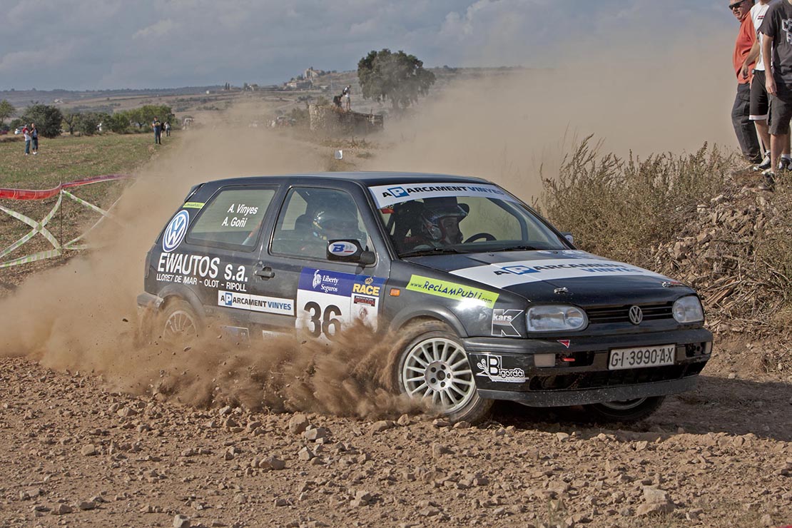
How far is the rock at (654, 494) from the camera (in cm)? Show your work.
Opposite edges: (643, 496), (669, 496)
Physical span ≈ 12.6 cm
Apparent span = 669 - 643 = 26 px
Focal length ≈ 1880 px
Distance from the camera = focal length * physical span / apparent span = 1880 * 12.6 / 26 = 911.1 cm
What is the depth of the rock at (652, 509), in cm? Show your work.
Opposite edges: (635, 510), (674, 507)
Physical span ≈ 17.8 cm
Apparent span = sqrt((674 - 635)^2 + (510 - 507)^2) = 39 px
Distance from the camera = focal length * physical span / apparent span = 1880 * 17.8 / 39 = 858.1 cm
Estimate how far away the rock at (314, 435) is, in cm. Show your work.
Opposite edges: (303, 437), (326, 431)
Physical span ≈ 14.2 cm
Apparent span = sqrt((326 - 303)^2 + (437 - 431)^2) = 24 px
Distance from the camera = focal length * physical span / apparent span = 1880 * 14.2 / 24 = 1112.3 cm
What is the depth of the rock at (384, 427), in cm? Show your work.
Opposite edges: (368, 430), (395, 422)
Physical span ≈ 17.5 cm
Apparent span = sqrt((395 - 368)^2 + (430 - 422)^2) = 28 px
Distance from the camera = focal length * physical span / apparent span = 1880 * 17.5 / 28 = 1175.0 cm
